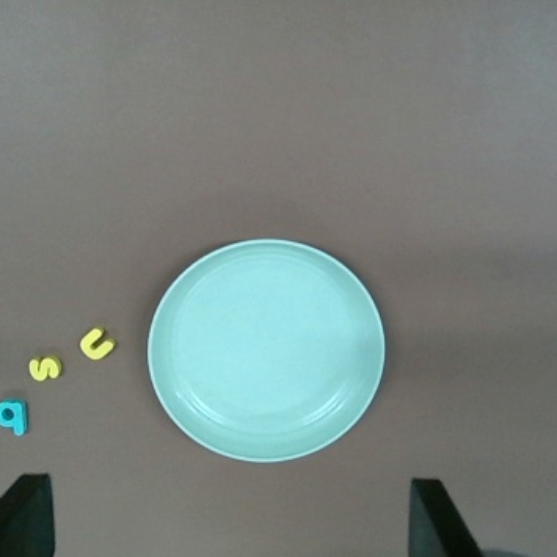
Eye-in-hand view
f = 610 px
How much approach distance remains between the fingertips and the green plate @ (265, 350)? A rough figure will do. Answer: 362 millimetres or so.
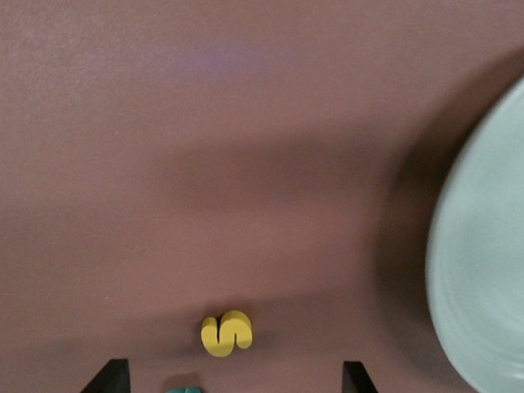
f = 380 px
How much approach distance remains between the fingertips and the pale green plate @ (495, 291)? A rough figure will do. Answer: 32 millimetres or so.
